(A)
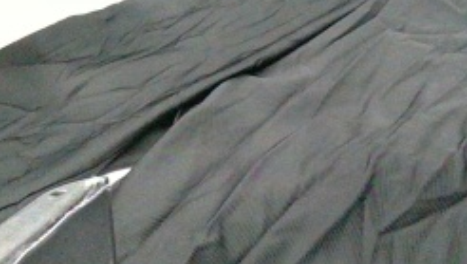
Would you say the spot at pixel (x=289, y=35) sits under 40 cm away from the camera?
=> Yes.
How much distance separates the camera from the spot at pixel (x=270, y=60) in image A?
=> 24.2 cm.
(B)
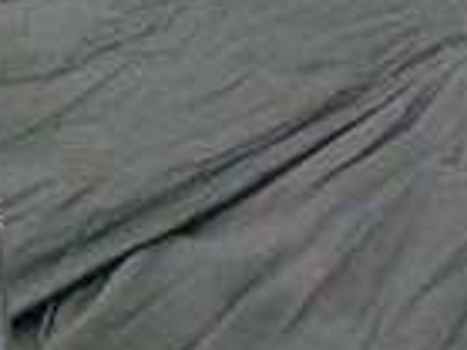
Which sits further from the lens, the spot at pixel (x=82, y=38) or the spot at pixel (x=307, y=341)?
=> The spot at pixel (x=82, y=38).
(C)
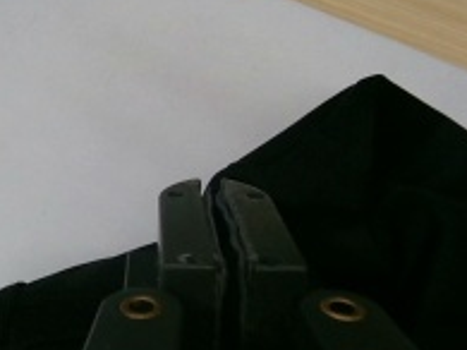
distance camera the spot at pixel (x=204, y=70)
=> 19.1 cm.
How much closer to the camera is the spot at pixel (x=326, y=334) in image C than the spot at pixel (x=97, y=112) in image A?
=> 18.5 cm.
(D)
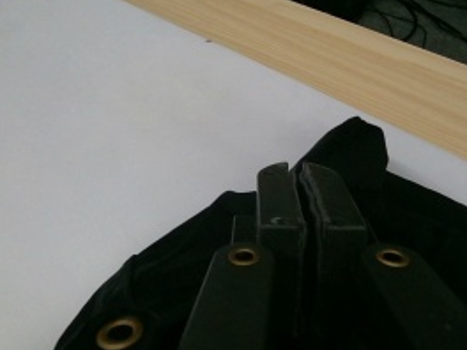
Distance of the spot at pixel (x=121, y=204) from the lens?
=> 21.2 cm.
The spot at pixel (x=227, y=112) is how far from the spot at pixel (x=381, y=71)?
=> 12.0 cm.
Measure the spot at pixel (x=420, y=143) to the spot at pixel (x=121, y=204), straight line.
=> 16.7 cm.
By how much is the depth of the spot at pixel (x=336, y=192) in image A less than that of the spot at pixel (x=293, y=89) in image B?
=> 10.2 cm.
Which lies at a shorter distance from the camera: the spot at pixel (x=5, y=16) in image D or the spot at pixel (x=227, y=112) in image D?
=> The spot at pixel (x=227, y=112) in image D.
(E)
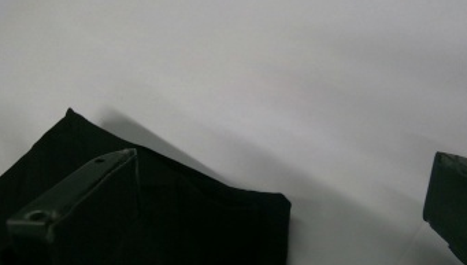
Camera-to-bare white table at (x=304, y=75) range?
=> 15.2 cm.
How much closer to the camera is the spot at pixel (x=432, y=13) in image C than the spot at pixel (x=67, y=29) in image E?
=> 6.2 cm.
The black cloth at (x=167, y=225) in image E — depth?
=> 14.5 cm.
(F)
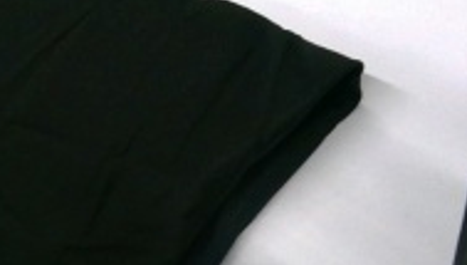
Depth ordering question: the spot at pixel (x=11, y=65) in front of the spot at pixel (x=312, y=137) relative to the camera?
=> No.
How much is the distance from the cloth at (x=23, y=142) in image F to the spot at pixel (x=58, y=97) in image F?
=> 2.0 cm.
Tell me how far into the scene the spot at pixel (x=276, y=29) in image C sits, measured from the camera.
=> 20.1 cm.
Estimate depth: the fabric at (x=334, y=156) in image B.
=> 24.6 cm.
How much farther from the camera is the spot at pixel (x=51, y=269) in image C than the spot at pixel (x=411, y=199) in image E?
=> 4.0 cm.
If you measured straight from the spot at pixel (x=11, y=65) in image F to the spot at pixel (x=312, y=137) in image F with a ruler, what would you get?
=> 11.7 cm.
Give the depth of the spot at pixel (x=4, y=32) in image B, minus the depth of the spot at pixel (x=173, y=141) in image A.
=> 11.3 cm.
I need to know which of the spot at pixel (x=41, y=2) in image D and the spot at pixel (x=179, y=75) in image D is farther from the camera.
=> The spot at pixel (x=41, y=2) in image D.
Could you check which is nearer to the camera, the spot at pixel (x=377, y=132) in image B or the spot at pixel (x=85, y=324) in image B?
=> The spot at pixel (x=85, y=324) in image B.
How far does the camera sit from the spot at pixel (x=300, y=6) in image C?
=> 20.8 cm.
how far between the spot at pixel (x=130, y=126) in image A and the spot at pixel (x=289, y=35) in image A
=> 11.0 cm.
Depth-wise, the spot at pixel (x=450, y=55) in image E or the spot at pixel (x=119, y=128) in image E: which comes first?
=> The spot at pixel (x=450, y=55) in image E.
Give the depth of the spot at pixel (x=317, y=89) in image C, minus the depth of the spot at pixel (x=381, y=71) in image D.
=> -8.6 cm.
